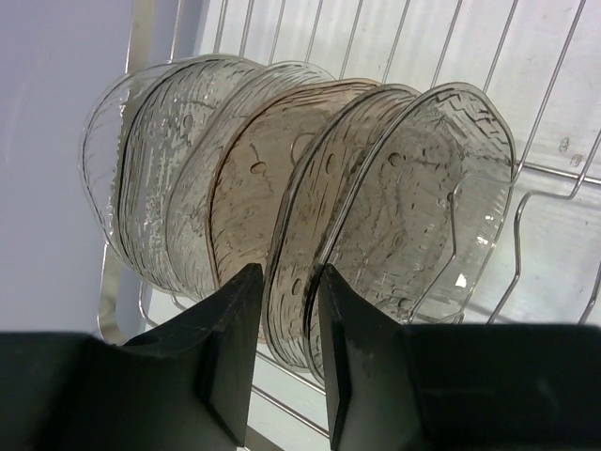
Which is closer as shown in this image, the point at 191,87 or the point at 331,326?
the point at 331,326

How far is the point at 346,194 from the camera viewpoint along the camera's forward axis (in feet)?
0.441

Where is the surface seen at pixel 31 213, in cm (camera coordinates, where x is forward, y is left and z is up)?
(30.2, 22.6, 1.4)

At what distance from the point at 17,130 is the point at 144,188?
16.7 cm

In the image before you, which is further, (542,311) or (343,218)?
(542,311)

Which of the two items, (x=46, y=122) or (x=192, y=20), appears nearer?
(x=46, y=122)

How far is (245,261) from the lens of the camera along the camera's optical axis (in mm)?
158

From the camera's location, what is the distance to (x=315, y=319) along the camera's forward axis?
0.466 feet

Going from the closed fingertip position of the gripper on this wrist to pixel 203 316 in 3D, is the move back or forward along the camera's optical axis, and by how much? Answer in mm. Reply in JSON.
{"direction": "back", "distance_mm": 60}

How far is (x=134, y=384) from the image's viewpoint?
4.5 centimetres

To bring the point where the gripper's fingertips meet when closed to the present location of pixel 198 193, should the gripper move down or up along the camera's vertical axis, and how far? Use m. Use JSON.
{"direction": "up", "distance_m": 0.034}

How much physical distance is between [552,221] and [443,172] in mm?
95

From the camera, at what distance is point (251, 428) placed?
0.354 metres

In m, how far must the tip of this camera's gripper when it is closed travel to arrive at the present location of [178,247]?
0.065

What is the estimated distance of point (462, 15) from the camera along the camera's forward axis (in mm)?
230

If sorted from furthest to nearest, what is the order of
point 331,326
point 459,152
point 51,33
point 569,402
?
point 51,33
point 459,152
point 331,326
point 569,402

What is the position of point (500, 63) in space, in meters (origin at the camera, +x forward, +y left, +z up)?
(0.223, -0.121, 0.103)

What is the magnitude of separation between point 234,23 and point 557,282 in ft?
1.030

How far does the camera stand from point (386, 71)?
0.836ft

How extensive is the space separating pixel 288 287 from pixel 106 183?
0.405 ft

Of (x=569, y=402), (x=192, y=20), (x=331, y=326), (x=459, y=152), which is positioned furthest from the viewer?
(x=192, y=20)

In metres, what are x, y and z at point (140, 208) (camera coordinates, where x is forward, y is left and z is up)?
(0.189, 0.084, 0.012)

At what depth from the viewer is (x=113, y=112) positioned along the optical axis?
19.3 centimetres

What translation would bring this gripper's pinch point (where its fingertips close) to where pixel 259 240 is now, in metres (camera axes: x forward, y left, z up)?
(0.003, 0.012, 0.012)

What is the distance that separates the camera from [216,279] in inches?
6.81

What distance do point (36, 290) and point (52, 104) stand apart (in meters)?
0.167

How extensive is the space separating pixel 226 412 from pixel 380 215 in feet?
0.352
